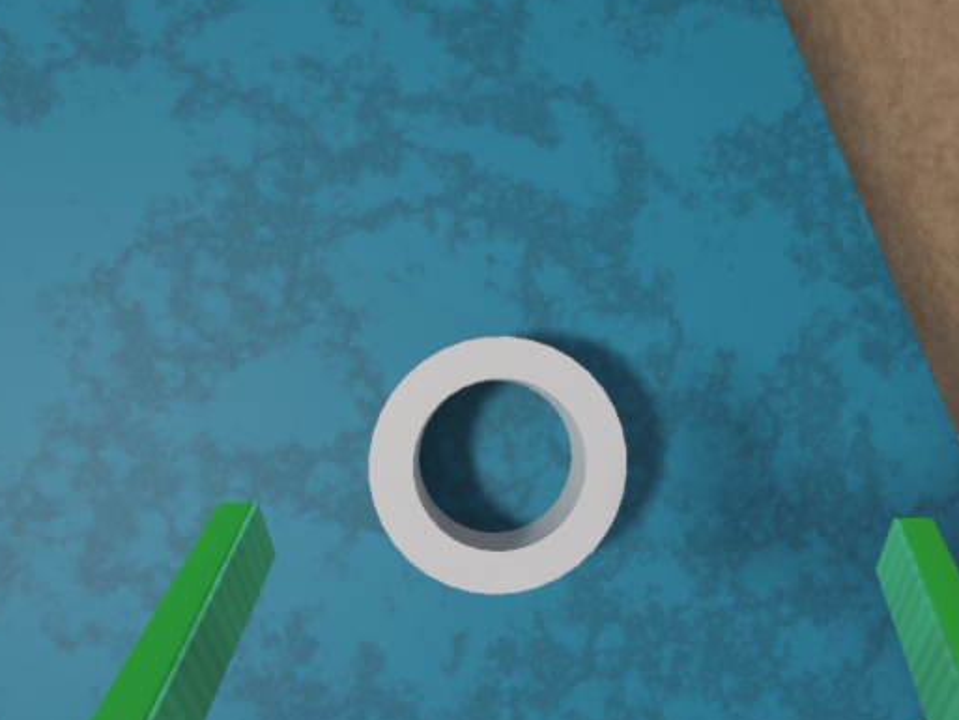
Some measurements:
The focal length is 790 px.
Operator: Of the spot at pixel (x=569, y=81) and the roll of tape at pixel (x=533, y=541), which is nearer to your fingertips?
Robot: the roll of tape
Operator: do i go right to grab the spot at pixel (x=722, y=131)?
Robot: yes
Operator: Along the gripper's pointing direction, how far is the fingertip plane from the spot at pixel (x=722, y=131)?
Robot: around 12.6 inches
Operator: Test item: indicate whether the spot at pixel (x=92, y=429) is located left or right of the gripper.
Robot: left
